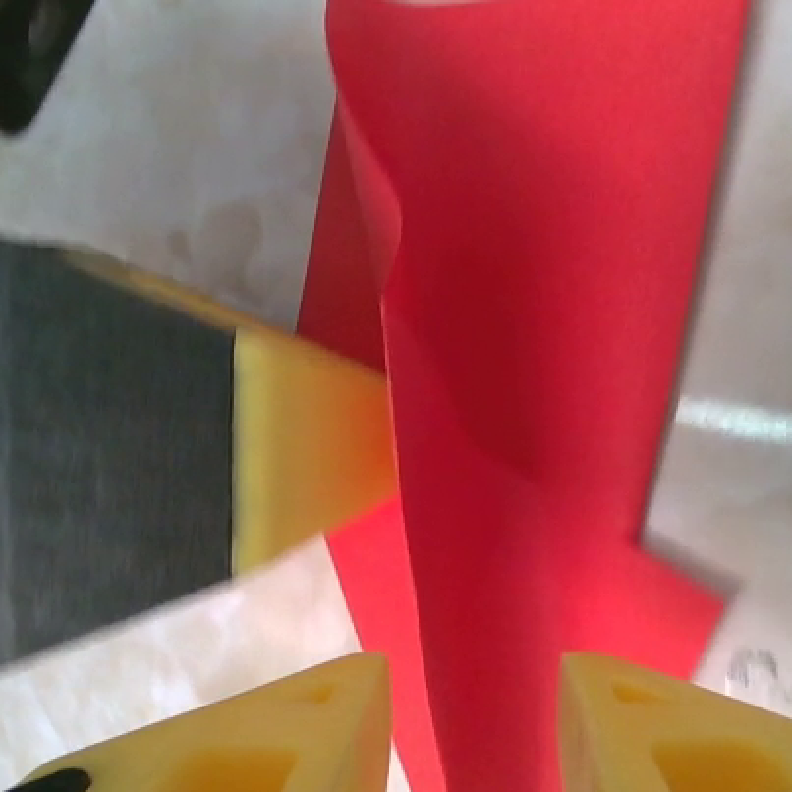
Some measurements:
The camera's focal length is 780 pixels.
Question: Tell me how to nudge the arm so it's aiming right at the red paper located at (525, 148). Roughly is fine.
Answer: right: 1 cm / up: 5 cm

